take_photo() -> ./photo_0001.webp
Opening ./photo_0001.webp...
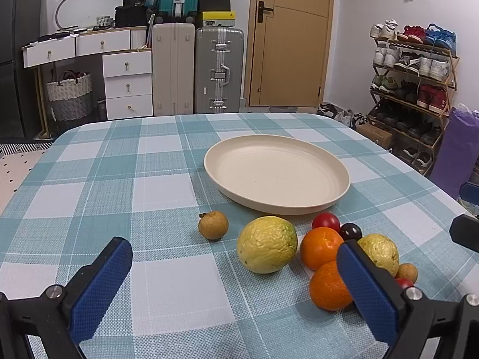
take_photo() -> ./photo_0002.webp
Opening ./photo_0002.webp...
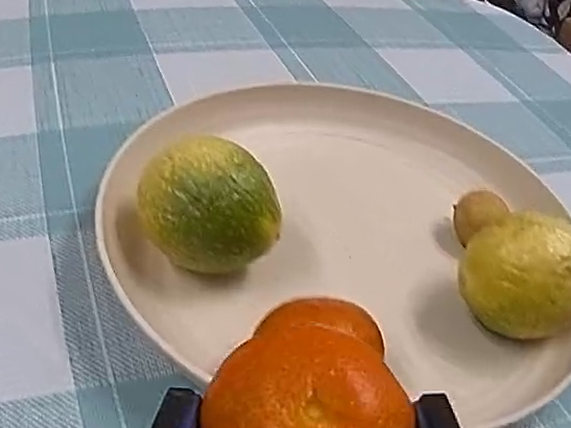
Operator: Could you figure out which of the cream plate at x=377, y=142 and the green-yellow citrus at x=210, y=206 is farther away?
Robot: cream plate
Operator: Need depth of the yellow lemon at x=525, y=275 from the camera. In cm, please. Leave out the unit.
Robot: 26.7
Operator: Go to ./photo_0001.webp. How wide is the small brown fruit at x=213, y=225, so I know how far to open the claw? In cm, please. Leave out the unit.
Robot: 3.6
